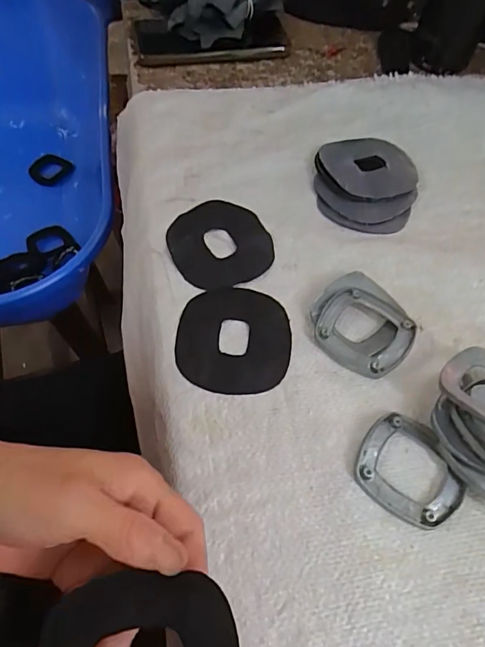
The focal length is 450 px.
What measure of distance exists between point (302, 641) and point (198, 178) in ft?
1.11

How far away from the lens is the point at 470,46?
1.651ft

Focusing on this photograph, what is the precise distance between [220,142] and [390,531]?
35.1cm

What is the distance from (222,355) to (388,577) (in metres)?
0.16

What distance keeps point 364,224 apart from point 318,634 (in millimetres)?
288

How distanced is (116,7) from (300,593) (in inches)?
70.59

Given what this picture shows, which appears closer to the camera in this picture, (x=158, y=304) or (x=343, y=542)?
(x=343, y=542)

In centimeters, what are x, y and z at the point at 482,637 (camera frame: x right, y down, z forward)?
(12.2, 16.0, 22.5)

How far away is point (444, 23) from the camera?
18.51 inches

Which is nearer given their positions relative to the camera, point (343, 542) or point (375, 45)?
point (343, 542)

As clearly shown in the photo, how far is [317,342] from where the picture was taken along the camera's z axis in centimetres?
31.0

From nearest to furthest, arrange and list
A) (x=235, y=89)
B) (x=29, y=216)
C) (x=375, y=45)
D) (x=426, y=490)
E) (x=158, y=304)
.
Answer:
(x=426, y=490), (x=158, y=304), (x=235, y=89), (x=375, y=45), (x=29, y=216)

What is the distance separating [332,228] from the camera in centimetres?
37.2

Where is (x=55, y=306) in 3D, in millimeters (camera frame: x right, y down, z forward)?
(-242, -21, 578)

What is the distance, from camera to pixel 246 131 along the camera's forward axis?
43.4 cm

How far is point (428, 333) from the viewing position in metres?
0.32

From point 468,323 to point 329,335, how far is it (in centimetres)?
10.5

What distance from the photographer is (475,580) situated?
0.783 ft

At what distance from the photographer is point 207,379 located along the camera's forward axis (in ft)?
0.95

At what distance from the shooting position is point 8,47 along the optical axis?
773 mm

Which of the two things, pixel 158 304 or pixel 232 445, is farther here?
pixel 158 304

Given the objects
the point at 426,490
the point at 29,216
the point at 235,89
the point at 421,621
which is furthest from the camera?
the point at 29,216

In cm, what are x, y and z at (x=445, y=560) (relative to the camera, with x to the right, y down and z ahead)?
(11.1, 13.0, 24.3)
